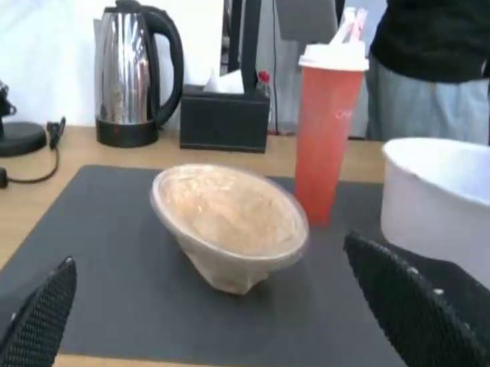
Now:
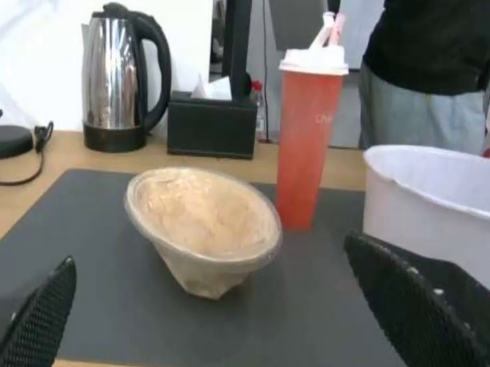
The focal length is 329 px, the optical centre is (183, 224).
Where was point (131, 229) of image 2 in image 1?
[152, 226]
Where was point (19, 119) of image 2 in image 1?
[32, 116]
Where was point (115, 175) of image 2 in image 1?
[132, 170]
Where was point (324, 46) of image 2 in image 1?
[344, 42]
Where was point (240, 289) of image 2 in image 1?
[264, 284]
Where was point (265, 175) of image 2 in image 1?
[280, 169]
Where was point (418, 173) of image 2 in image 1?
[435, 165]
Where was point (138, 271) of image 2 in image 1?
[163, 267]
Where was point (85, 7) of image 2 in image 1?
[96, 1]
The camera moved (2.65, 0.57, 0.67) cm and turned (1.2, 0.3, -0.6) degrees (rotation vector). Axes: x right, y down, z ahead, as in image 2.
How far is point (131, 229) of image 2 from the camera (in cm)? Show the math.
Same point in image 1: (152, 226)
Lens distortion: small
Corrected for the turn = (152, 226) rotated by (-1.2, -0.3, 0.6) degrees = (150, 233)
Disparity in x = 150 - 131 = 19 px
Pixels from centre = 150 - 183 = -33 px
Depth = (focal length · move right - pixels from centre · move ahead) / disparity = (329 · 2.65 - (-33) · 0.67) / 19 = (871.85 - (-22.11)) / 19 = 893.96 / 19 = 47.1 cm
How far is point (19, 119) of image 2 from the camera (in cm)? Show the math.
Same point in image 1: (32, 116)
Lens distortion: small, but non-square pixels can throw off triangulation
Estimated depth ≈ 88.6 cm
